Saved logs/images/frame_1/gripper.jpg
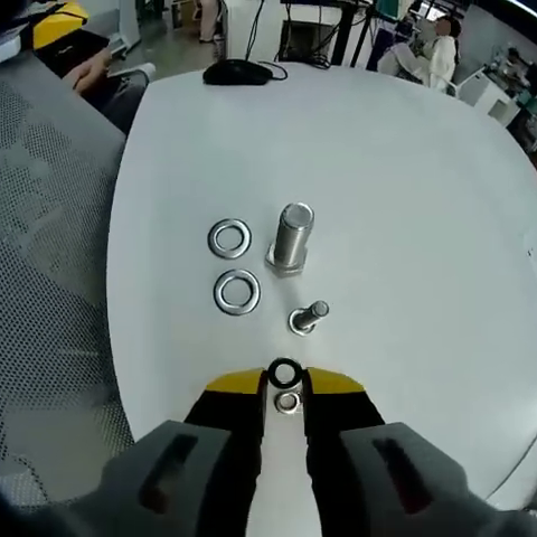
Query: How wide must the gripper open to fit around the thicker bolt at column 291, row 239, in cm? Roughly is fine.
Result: 2
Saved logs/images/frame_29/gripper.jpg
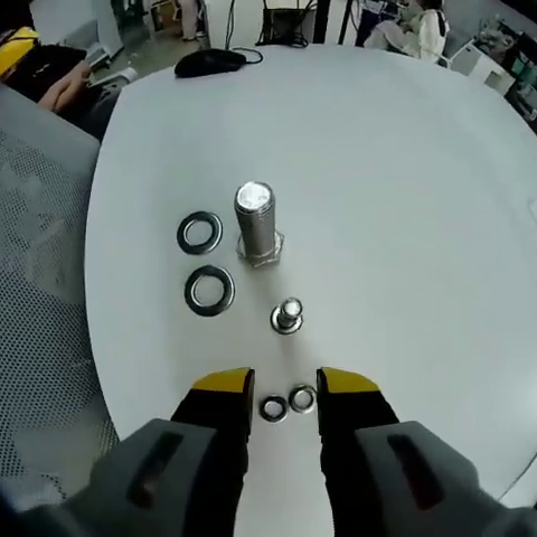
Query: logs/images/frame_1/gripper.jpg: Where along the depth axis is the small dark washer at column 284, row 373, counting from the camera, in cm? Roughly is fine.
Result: 16
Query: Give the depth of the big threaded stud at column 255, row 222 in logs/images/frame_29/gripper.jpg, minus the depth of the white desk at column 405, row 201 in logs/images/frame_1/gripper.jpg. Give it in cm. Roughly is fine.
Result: -12
